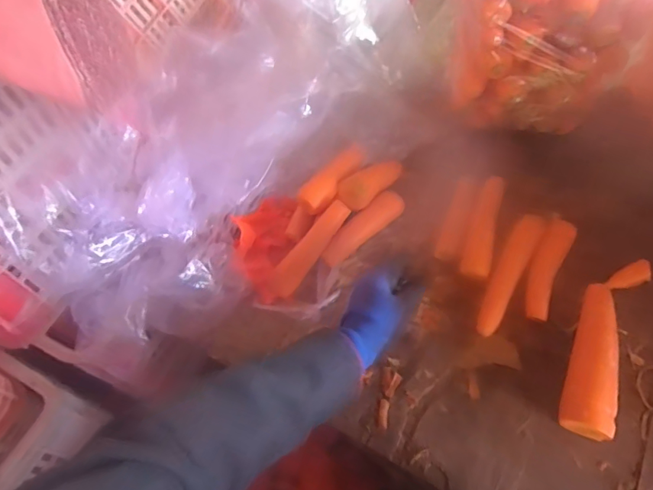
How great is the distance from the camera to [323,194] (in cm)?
67.3

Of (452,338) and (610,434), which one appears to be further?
(452,338)

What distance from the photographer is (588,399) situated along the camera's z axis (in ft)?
1.62

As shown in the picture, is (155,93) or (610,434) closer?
(610,434)

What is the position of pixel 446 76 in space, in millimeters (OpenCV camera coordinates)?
(230, -320, 838)

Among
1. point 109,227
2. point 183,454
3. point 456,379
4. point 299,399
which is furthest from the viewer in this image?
point 109,227

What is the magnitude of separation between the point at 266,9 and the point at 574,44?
0.50m

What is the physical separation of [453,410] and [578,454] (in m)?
0.14

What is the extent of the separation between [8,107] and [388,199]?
19.01 inches

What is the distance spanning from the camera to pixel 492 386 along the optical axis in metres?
0.55

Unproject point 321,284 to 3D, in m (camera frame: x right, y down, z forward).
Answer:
(-0.004, 0.057, 0.667)

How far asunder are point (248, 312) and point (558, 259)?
433 millimetres

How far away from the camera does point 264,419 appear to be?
1.338 ft

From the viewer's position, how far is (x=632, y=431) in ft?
1.68

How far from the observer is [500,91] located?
2.185 feet

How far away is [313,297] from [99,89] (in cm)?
37.1

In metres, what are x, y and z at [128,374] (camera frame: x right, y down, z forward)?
(-0.280, 0.185, 0.686)

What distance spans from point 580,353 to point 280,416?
365 millimetres

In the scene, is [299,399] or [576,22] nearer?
[299,399]

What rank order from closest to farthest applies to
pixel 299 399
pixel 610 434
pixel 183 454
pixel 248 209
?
pixel 183 454 → pixel 299 399 → pixel 610 434 → pixel 248 209

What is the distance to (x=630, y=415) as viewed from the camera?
52.0cm

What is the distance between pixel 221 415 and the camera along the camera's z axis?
38.4 cm

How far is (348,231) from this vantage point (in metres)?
0.68
